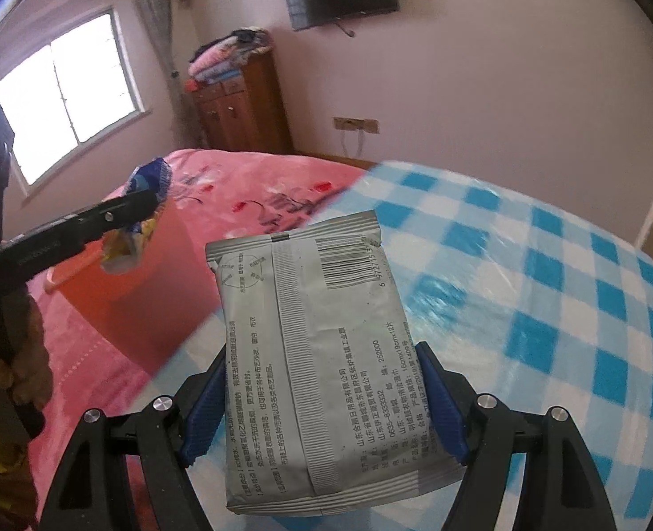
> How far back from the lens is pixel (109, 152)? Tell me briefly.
The camera is 1.795 m from pixel (109, 152).
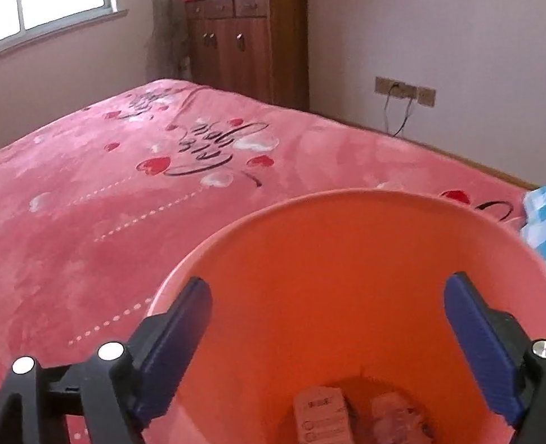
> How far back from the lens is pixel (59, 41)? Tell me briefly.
The camera is 1.785 m from pixel (59, 41).
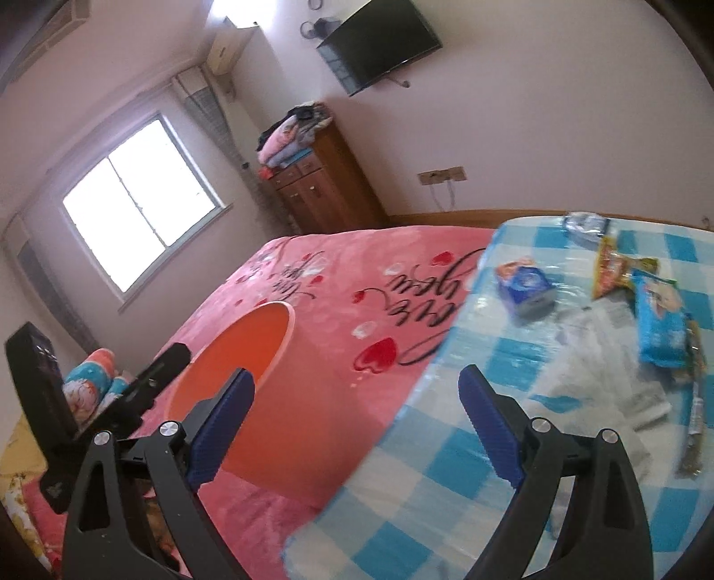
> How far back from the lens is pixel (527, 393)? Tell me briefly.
The camera is 0.214 m from pixel (527, 393).
